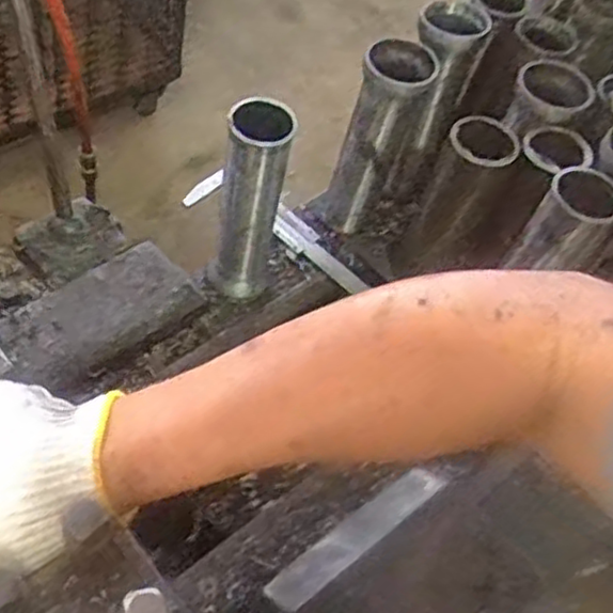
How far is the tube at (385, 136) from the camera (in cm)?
69.7
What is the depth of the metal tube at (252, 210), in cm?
64.1
